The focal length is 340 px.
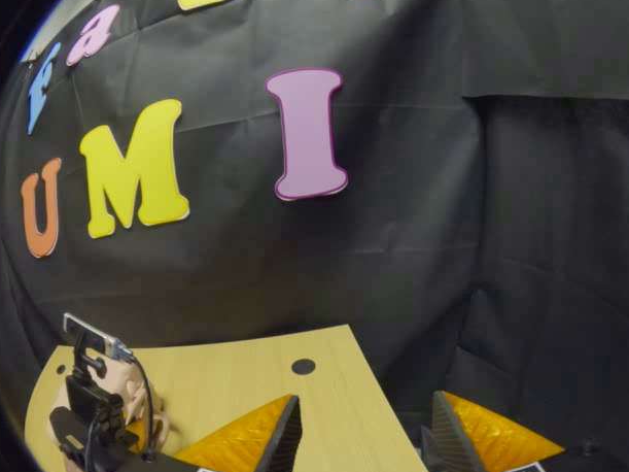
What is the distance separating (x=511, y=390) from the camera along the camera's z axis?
73.1 cm

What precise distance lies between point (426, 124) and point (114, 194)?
31.05 inches

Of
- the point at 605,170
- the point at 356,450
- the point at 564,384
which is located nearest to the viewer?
the point at 356,450

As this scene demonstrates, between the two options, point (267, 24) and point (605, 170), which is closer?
point (605, 170)

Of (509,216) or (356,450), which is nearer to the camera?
(356,450)

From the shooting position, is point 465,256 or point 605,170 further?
point 465,256

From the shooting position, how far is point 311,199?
0.71 m

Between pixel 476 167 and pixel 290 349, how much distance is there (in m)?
0.71

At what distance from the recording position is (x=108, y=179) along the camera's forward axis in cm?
67.0

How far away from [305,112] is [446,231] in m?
0.48

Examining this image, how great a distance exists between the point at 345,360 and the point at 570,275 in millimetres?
578

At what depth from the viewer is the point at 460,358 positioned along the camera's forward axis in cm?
91.1

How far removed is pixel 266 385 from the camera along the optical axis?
23.40 inches

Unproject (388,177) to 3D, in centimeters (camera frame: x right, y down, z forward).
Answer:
(17.2, -15.8, 73.7)

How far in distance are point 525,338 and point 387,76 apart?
0.85 m

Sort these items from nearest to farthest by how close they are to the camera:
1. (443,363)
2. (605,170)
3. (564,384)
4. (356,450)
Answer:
(356,450), (605,170), (564,384), (443,363)

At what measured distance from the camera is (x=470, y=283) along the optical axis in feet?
2.78

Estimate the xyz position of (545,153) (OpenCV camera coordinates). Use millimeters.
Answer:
(534, -237, 599)

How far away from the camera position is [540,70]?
52.3cm

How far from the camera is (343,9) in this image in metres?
0.60

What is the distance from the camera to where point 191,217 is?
0.70 m

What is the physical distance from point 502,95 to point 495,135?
0.13 meters

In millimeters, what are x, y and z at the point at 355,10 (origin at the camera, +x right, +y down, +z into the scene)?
(66, -626, 600)
